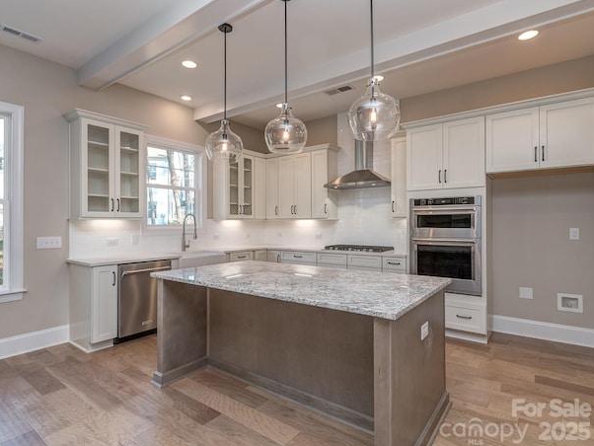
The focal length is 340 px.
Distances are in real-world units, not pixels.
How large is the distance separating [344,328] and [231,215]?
3506mm

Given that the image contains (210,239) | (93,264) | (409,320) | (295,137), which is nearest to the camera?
(409,320)

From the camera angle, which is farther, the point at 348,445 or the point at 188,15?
the point at 188,15

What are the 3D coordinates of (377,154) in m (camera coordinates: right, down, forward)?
(1.17, -1.00, 4.98)

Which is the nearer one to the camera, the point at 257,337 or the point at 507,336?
the point at 257,337

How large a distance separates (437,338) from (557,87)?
3.23m

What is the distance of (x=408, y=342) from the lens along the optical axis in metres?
1.81

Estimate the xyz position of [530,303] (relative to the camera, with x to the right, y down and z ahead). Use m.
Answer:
(2.62, 0.90, 3.84)

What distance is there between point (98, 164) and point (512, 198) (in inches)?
186

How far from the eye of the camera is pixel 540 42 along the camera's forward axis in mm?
3226

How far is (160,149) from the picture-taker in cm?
475

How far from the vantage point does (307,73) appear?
383cm

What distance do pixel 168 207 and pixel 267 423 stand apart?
3.44m

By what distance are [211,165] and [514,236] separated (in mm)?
4221

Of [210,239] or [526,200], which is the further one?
[210,239]

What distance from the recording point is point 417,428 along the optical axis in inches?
76.7

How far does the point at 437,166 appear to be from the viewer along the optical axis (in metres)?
3.91

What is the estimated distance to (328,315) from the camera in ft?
7.52

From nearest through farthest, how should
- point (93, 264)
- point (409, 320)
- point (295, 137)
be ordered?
point (409, 320)
point (295, 137)
point (93, 264)

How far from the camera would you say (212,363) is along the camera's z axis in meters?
2.99

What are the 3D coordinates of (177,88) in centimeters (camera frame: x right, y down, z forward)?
(-153, -172, 435)

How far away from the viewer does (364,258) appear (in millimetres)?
4463

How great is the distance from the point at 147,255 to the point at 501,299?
427 centimetres
